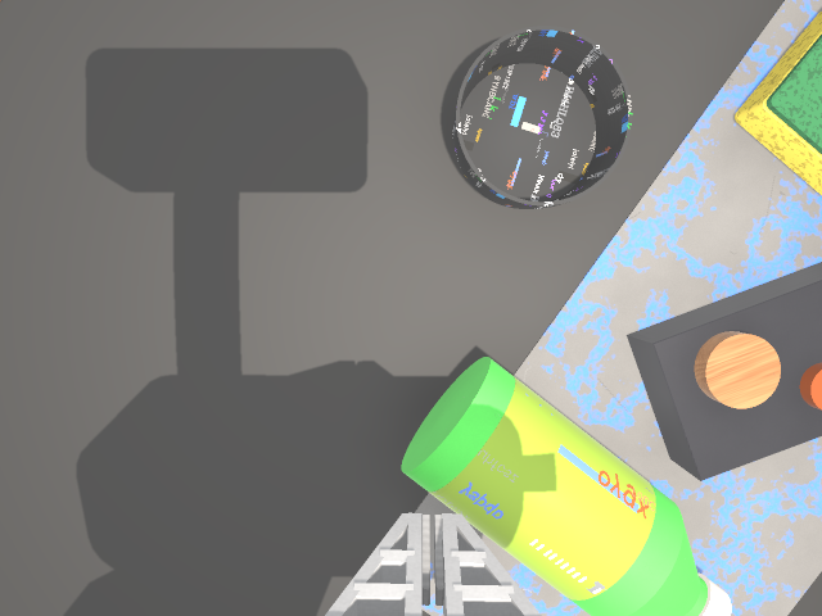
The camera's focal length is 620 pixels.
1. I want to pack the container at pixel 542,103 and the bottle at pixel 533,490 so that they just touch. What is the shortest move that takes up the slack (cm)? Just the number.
7.4
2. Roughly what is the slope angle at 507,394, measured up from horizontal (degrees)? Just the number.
53
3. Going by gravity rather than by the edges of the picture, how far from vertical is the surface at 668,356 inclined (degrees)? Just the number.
90
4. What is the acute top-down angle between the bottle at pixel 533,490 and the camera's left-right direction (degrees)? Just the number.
38
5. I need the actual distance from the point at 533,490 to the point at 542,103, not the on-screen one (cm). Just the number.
19.3
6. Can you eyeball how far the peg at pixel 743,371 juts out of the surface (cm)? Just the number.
1.2
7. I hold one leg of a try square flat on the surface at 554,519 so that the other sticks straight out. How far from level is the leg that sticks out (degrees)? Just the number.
86
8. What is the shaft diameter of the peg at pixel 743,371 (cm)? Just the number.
3.6
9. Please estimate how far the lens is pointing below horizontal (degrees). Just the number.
86
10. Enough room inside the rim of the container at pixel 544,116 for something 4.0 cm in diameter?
yep
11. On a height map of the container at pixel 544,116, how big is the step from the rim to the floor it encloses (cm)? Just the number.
4.1
